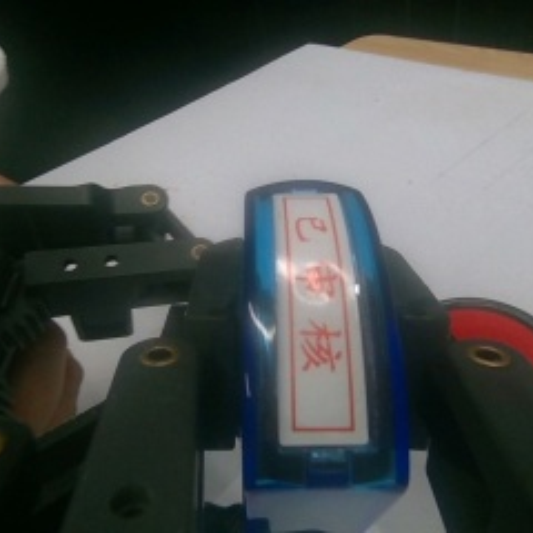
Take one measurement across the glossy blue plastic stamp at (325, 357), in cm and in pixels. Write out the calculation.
True size ≈ 2.5 cm
Opposite edges: (245, 357), (400, 357)
Size in pixels = 400 − 245 = 155 px
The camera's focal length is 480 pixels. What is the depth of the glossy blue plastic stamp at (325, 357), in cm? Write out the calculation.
Depth = focal length × true size / size in pixels = 480 × 2.5 / 155 = 7.7 cm
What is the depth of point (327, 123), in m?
0.394
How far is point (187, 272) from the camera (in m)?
0.130
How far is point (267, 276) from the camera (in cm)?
8.2
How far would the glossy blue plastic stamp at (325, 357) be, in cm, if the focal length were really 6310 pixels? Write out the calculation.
Depth = focal length × true size / size in pixels = 6310 × 2.5 / 155 = 101.8 cm
